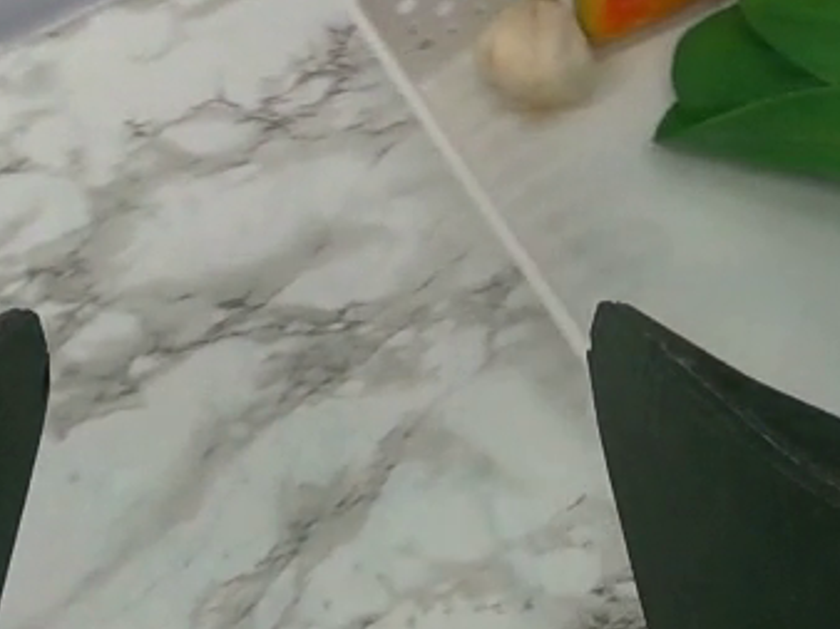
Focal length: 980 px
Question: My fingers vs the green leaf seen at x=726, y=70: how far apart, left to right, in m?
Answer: Best guess: 0.156 metres right.

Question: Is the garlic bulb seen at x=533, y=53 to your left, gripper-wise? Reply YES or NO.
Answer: NO

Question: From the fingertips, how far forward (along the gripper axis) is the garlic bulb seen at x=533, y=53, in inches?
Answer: Around 9.1 inches to go.

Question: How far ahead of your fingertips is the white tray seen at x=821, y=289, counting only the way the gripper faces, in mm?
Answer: Estimated 136 millimetres.

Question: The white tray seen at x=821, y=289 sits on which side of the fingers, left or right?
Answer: It's right for the white tray seen at x=821, y=289.

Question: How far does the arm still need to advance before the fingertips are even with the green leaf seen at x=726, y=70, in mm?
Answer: That'd be 208 millimetres.

